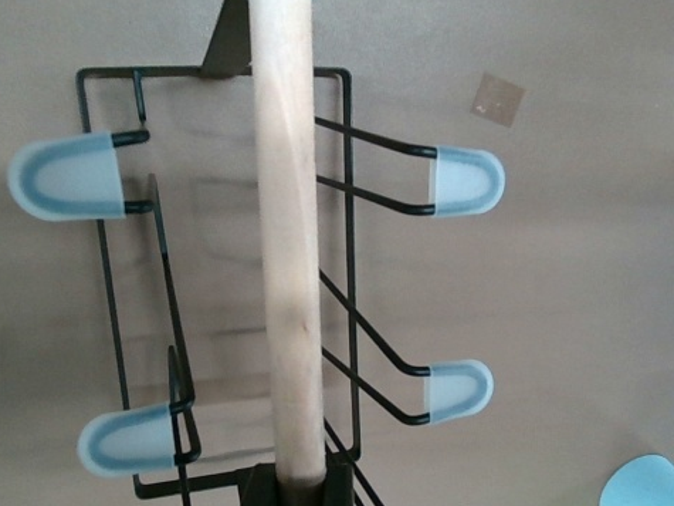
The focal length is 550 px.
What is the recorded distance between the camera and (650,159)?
0.370 m

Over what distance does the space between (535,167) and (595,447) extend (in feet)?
0.802

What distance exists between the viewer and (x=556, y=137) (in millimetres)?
347

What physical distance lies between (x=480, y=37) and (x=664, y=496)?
37.1 centimetres

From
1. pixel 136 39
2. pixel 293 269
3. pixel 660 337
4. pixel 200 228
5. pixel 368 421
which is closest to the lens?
pixel 293 269

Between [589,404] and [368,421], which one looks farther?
[589,404]

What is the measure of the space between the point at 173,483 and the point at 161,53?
25.2cm

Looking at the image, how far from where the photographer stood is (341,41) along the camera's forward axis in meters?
0.298

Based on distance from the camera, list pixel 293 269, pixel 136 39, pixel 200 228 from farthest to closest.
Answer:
pixel 200 228 > pixel 136 39 > pixel 293 269

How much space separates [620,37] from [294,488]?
0.332 meters

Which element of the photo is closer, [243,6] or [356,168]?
[243,6]

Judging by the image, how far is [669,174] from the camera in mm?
377

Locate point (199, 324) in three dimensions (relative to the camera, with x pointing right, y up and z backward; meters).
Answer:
(-0.080, -0.042, -0.317)

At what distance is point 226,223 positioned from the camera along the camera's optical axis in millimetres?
307

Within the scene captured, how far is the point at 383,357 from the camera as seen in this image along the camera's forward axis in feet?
1.177

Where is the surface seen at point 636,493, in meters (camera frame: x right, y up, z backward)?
(0.242, -0.195, -0.429)

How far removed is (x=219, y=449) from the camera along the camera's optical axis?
34.4 cm

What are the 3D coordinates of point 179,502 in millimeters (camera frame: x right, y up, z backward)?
(-103, -163, -349)

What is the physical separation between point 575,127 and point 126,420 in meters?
0.312

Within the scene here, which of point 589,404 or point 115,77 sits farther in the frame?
point 589,404

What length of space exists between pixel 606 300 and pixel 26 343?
379 millimetres

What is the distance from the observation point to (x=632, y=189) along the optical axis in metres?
0.373

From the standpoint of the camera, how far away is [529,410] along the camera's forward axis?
0.406 metres
